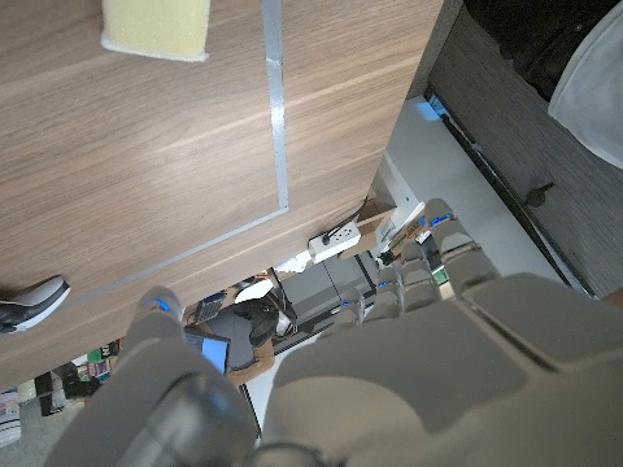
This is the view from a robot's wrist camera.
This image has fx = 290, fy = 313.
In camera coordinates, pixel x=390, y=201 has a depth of 2.0 metres.
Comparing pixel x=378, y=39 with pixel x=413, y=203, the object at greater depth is pixel x=413, y=203.
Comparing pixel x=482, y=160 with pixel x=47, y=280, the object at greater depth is pixel x=482, y=160.
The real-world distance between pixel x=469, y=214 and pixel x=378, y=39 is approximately 1.6 metres.
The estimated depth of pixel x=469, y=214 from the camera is 1.7 metres.
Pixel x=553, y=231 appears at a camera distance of 1.6 metres.
